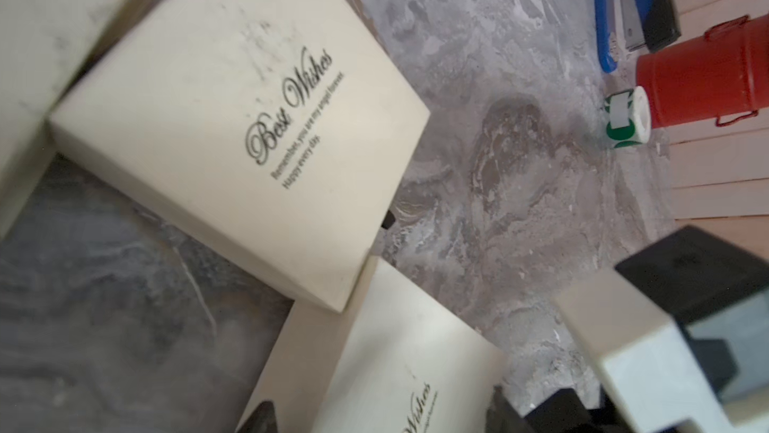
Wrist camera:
To come at the blue stapler from its side facing the gripper, should you approach it from its right or left, in the camera's view?
Left

Were the photo reflected across its vertical midline, where would the blue stapler end up, right or left?
Left

If one arm comes in from the left edge of the photo and another from the right, which arm is nearer to the cream jewelry box @ (x=248, y=114), left or right?
Left

